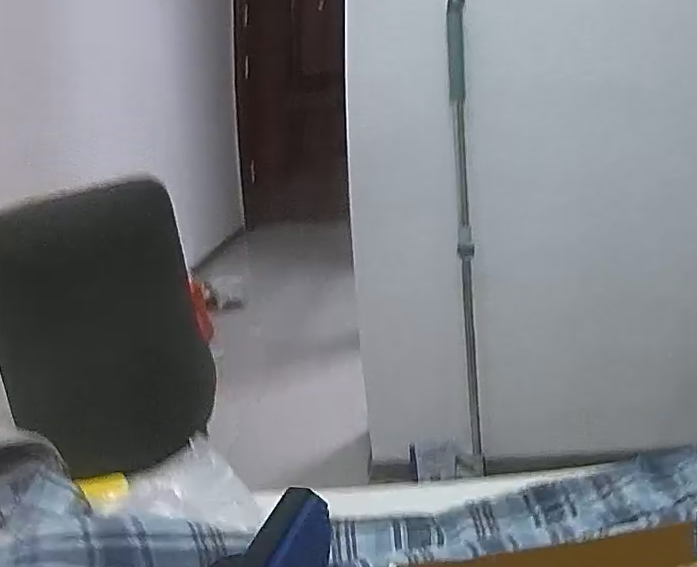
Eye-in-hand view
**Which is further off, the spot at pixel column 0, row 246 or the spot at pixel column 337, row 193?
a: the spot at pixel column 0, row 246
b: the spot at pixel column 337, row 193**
b

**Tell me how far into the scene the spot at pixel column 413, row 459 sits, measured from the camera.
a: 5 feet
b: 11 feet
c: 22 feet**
a

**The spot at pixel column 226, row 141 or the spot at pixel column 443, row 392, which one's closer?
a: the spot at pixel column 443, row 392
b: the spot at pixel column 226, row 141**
a

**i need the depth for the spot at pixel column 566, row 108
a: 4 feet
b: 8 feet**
a

